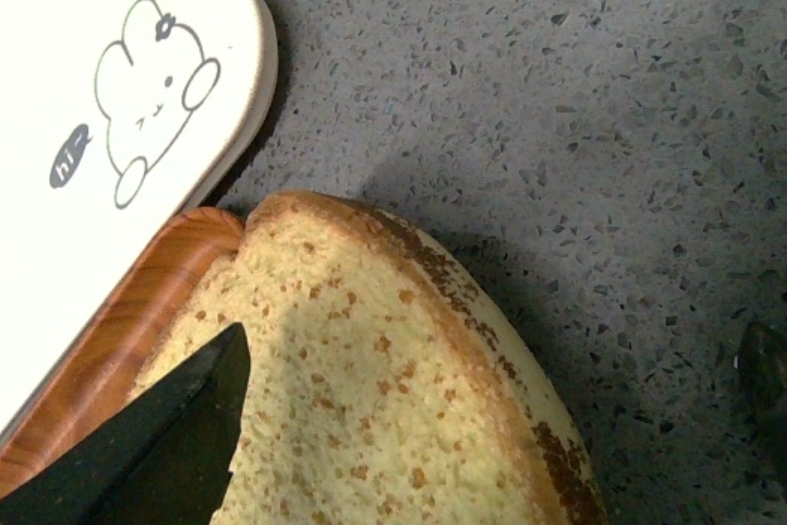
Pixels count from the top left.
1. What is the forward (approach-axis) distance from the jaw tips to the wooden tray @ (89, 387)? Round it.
About 7 cm.
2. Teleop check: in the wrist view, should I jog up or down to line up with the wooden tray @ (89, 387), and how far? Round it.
8 cm down.
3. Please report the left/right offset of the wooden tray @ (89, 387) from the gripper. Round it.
12 cm to the left.
